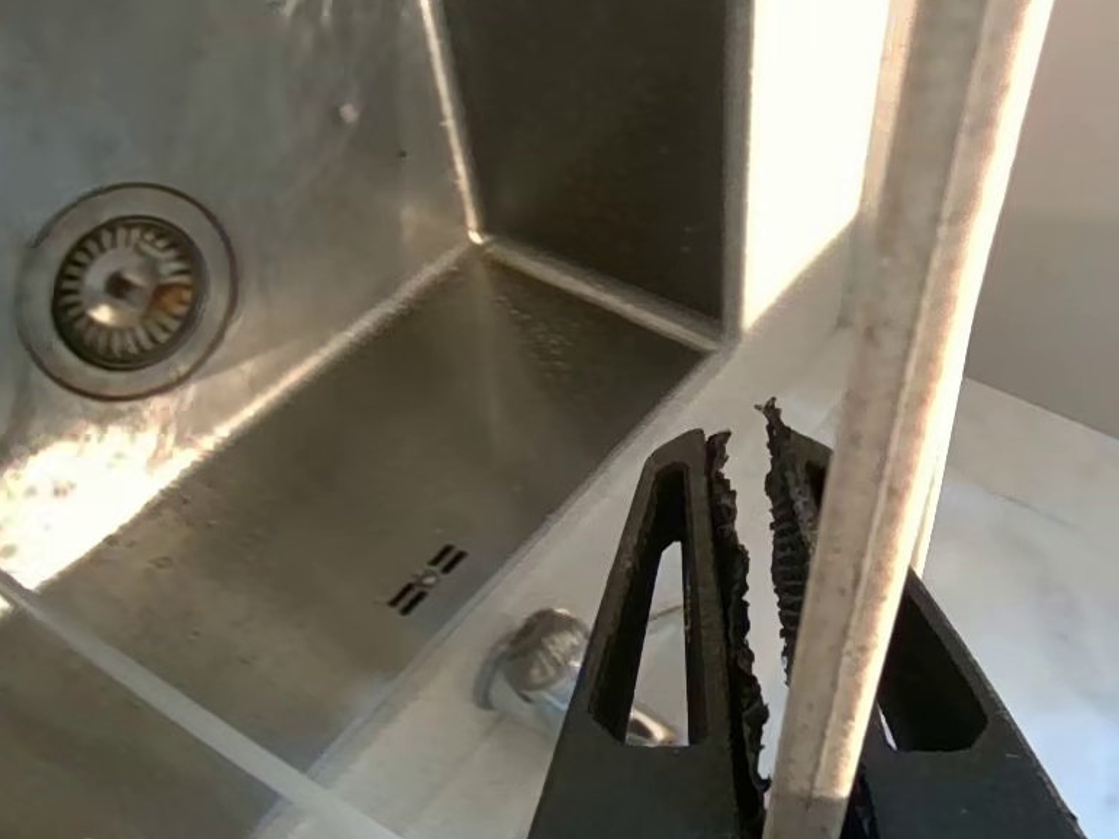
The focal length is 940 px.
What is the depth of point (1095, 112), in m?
0.57
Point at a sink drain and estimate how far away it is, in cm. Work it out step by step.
Position in the image: (125, 276)
Edges: (19, 291), (232, 291)
Span in the image = 232 − 19 = 213 px
Real span ≈ 10.8 cm
Distance from the camera = focal length × real span ÷ span in the image = 940 × 10.8 ÷ 213 = 47.7 cm
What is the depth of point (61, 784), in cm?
44.1
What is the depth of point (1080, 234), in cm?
62.4
